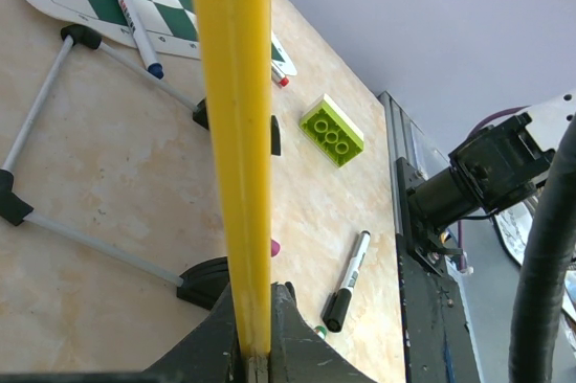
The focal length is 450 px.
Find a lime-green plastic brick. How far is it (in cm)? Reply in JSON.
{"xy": [328, 127], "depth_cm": 46.4}
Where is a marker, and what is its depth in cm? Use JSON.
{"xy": [130, 9], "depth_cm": 33.1}
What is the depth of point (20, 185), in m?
0.21
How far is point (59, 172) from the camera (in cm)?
22.8
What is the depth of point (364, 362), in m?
0.33
